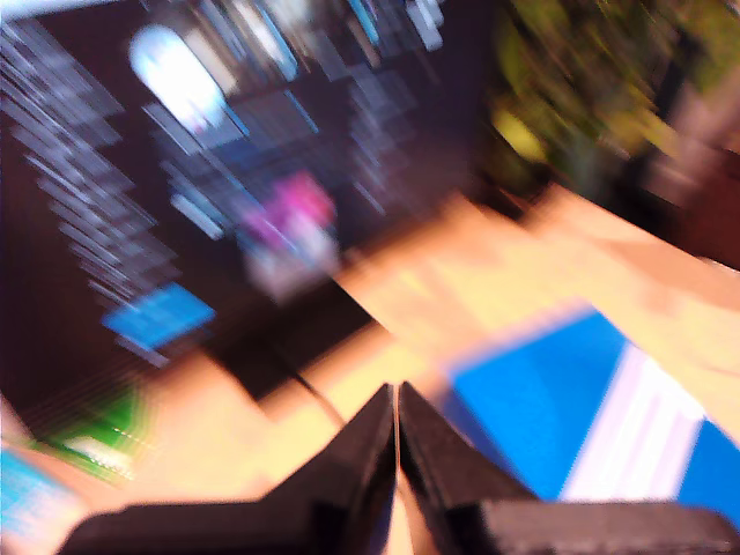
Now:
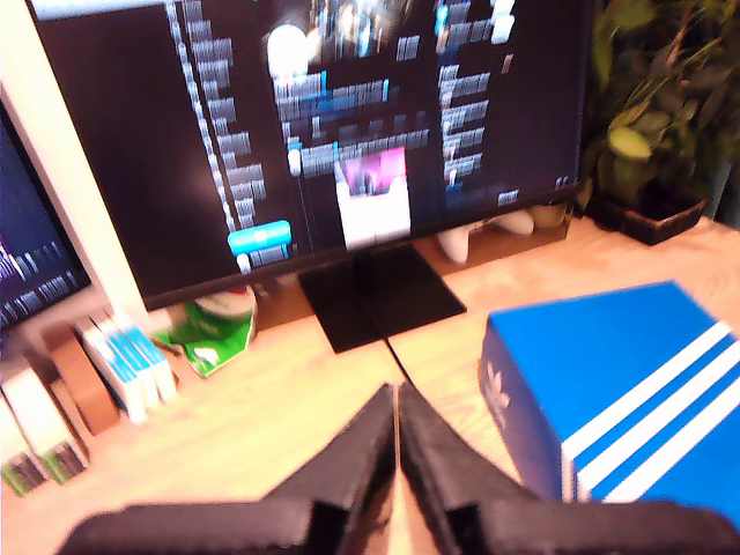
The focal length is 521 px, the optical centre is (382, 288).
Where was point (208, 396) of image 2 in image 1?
hidden
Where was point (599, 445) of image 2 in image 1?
hidden
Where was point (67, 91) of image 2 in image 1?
out of view
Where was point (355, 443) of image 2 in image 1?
on the gripper
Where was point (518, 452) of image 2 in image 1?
hidden
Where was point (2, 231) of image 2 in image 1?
out of view
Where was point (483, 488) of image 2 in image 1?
on the gripper
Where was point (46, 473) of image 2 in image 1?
out of view
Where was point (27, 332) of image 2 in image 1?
out of view
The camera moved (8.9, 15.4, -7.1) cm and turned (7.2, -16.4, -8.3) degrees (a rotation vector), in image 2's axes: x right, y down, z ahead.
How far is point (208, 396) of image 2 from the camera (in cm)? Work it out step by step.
Same point in image 1: hidden, so can't triangulate
Depth by eye ≈ 59.7 cm
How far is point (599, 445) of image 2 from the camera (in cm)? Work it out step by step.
Same point in image 1: hidden, so can't triangulate
Depth by eye ≈ 38.2 cm
